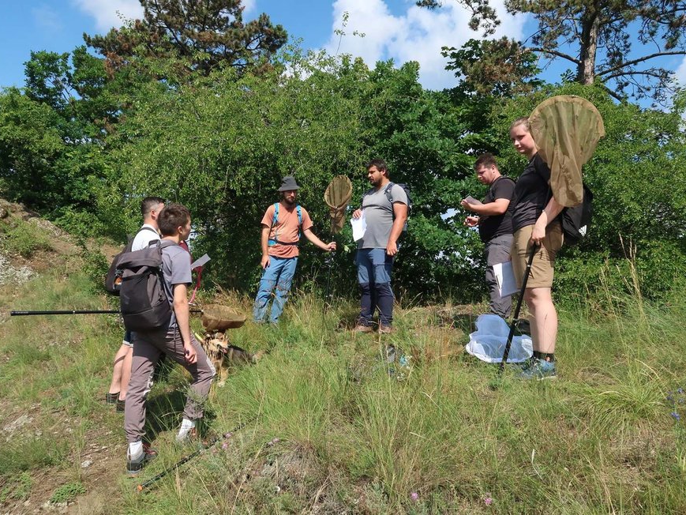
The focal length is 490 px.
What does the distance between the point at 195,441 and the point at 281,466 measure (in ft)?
2.40

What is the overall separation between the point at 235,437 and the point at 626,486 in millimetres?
2165

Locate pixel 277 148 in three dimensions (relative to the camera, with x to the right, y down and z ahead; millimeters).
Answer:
(-907, -1510, 6710)

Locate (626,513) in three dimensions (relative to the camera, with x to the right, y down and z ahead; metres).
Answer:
(1.22, 1.10, 2.13)

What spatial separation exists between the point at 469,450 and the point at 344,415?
2.89 feet

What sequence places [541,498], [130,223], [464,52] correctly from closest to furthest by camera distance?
[541,498] < [130,223] < [464,52]

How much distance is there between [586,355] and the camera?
3.71 meters

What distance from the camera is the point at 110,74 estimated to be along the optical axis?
59.1ft

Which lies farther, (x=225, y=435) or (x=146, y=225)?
(x=146, y=225)

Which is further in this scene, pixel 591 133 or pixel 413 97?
pixel 413 97

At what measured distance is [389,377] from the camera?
10.5 feet

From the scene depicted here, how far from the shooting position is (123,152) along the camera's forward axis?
7035 millimetres

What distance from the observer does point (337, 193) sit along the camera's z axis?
631 cm

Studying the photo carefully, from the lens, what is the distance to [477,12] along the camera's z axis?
12.2 metres

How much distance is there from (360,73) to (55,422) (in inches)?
240

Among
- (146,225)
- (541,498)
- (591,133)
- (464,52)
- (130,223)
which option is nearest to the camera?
(541,498)

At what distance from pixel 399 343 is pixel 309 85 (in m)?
4.38

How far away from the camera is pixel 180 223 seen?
11.3 feet

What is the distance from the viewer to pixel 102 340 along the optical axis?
20.0ft

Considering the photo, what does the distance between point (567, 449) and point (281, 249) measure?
12.7 ft

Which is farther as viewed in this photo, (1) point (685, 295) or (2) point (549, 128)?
(1) point (685, 295)

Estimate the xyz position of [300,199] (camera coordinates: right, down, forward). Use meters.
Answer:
(-0.63, -0.85, 7.11)

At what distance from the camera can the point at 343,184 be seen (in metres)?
6.27
